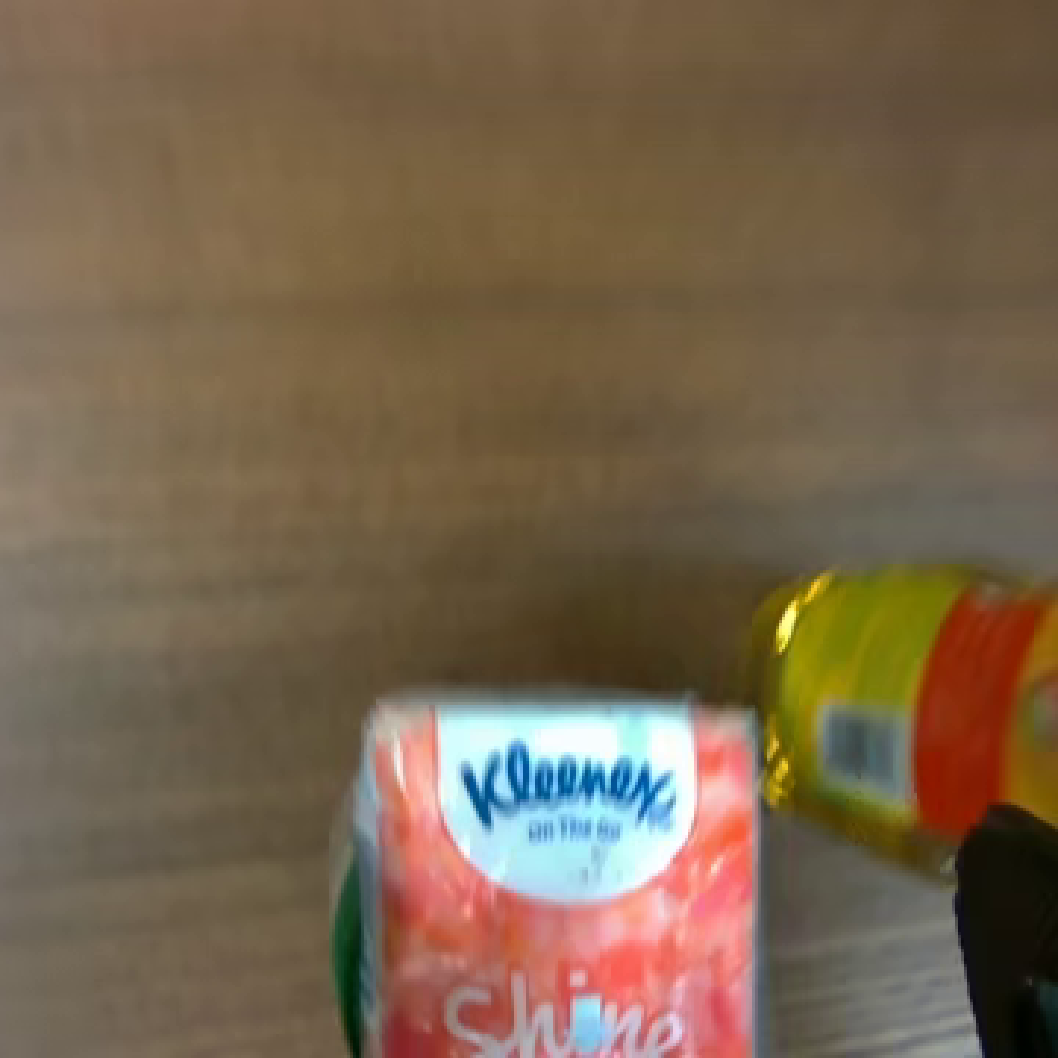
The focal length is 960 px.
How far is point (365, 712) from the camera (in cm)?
23.3
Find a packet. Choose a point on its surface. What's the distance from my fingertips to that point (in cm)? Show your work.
Where the fingertips would meet: pixel (462, 868), depth ≈ 9.5 cm
Packet: pixel (559, 824), depth ≈ 12.7 cm
Ahead = object depth − fingertip depth = 12.7 − 9.5 = 3.2 cm
Right of the fingertips ≈ 1.3 cm
Down from the fingertips ≈ 0.5 cm
Distance = √(ahead² + right² + down²) = √(3.2² + 1.3² + 0.5²) = 3.5 cm
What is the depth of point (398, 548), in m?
0.238
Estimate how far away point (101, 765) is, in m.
0.223
